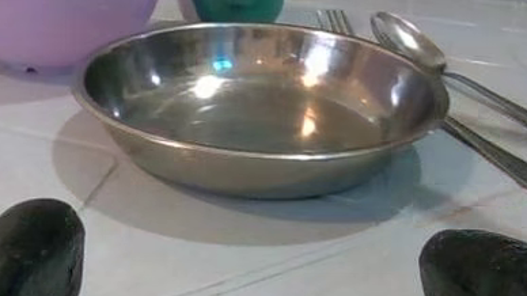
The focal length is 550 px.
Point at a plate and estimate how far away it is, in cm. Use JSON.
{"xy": [258, 106], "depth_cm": 26.7}
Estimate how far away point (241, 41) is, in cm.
29.1
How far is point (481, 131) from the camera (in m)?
0.261
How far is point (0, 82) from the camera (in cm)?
29.7
